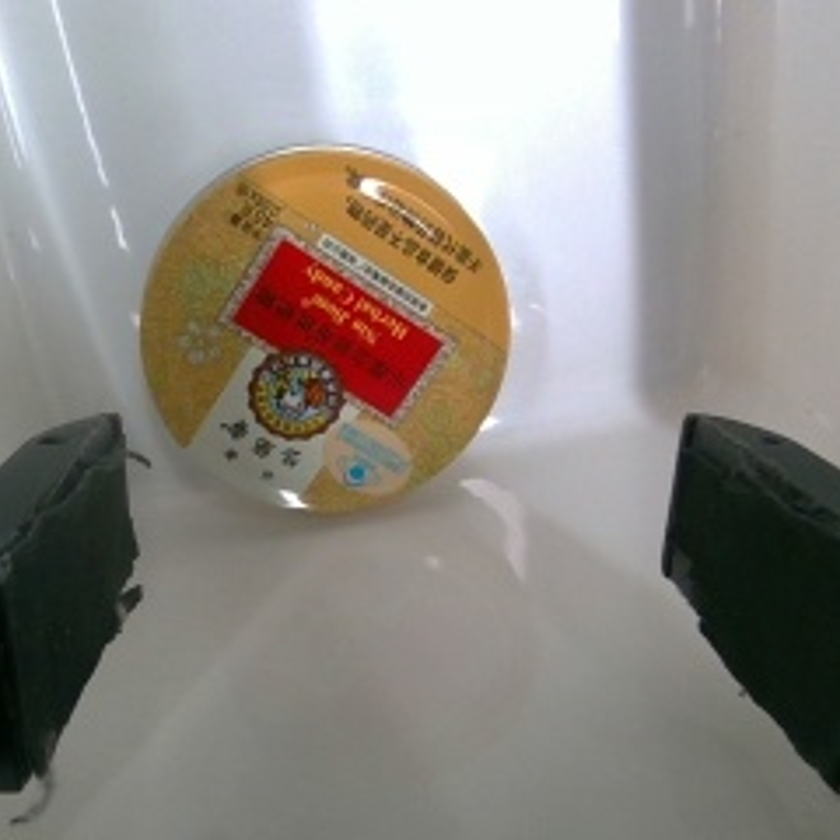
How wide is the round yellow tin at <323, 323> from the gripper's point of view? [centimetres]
~6.8 cm.

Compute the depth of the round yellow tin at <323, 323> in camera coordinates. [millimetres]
~140 mm.

